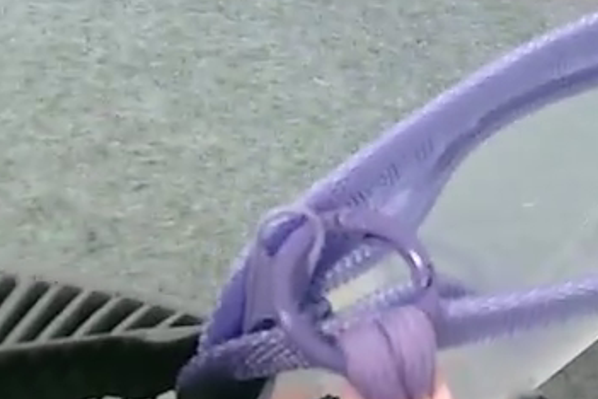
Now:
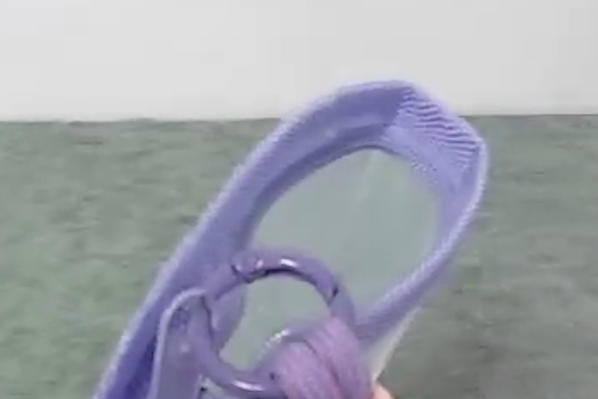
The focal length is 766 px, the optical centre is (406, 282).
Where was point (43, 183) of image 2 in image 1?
[334, 30]
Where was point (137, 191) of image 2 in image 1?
[417, 50]
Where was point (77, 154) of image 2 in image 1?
[367, 7]
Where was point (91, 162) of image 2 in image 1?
[378, 17]
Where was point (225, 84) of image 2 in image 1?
out of view
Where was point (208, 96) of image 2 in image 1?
out of view
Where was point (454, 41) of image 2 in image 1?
out of view
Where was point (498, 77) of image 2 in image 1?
out of view
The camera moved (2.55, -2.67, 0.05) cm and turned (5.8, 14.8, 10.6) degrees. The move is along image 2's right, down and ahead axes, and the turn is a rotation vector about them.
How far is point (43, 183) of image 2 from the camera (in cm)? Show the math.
Match in image 1: (334, 30)
Lens distortion: small
Corrected for the turn = (334, 30) rotated by (-5.8, -14.8, -10.6) degrees = (89, 136)
Parallax in y = 136 - 183 = -47 px
Pixels from centre = 136 - 282 = -146 px
Depth = (focal length · move down - pixels from centre · move ahead) / parallax = (766 · (-2.67) - (-146) · 0.05) / (-47) = (-2045.22 - (-7.3)) / (-47) = -2037.92 / (-47) = 43.4 cm
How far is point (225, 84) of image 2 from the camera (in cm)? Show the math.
Match in image 1: out of view, so can't triangulate
Depth by eye ≈ 49.7 cm
